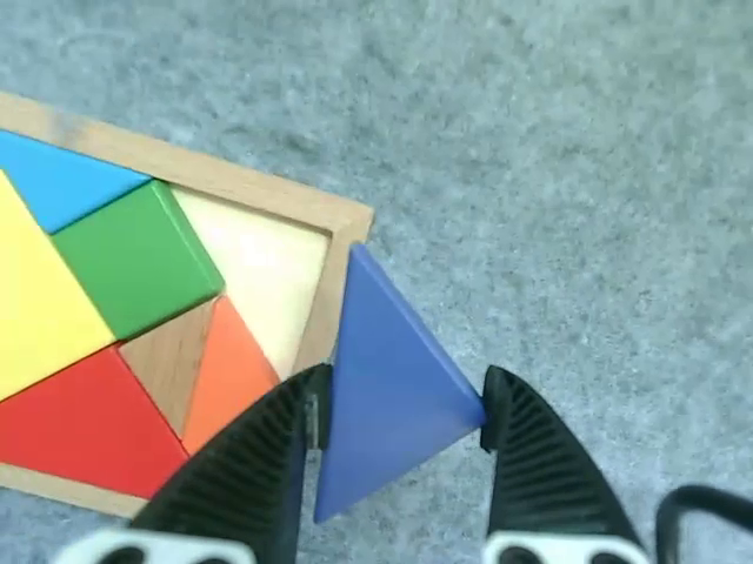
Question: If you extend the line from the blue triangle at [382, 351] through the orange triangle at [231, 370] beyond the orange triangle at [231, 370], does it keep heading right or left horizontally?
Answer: left

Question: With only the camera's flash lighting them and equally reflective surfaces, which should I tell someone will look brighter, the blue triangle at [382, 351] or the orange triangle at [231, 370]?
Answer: the blue triangle

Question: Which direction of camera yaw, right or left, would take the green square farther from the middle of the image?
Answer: right

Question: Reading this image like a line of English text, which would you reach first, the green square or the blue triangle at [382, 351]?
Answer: the green square

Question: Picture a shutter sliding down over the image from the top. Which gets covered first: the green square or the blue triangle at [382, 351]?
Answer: the green square

